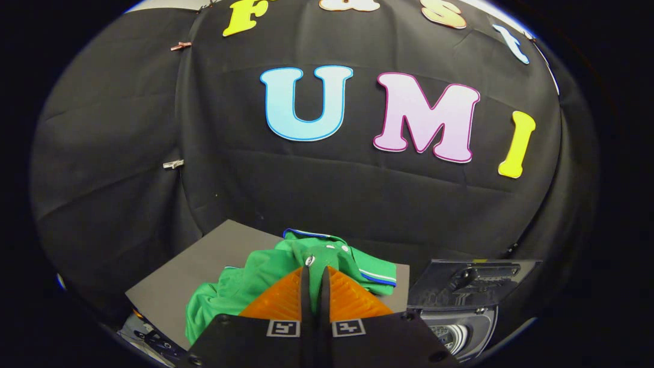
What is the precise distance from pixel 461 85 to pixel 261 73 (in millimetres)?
787

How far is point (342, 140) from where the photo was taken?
0.712m

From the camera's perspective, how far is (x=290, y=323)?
6.2 centimetres

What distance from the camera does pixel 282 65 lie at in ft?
2.076

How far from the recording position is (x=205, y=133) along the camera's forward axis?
2.761 feet

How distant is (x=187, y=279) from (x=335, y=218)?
68.1cm

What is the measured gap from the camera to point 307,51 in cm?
59.0

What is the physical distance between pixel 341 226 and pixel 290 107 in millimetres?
618

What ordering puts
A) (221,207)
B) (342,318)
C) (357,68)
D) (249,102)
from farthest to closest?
(221,207) > (249,102) > (357,68) > (342,318)

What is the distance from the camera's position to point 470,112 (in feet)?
1.766

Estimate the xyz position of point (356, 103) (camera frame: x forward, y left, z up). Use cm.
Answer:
(64.5, -10.7, 33.1)

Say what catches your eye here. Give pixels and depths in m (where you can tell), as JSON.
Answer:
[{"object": "washing machine", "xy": [472, 337]}, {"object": "grey board", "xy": [198, 262], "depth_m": 0.272}, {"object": "green polo shirt", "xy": [264, 274]}]

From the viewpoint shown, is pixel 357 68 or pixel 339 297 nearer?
pixel 339 297

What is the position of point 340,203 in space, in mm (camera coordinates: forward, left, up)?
(820, -57, -94)

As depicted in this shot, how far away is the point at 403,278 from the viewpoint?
274mm

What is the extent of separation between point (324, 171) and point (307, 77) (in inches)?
16.92

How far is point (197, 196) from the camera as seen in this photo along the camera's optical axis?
3.172ft

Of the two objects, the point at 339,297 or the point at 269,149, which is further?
the point at 269,149
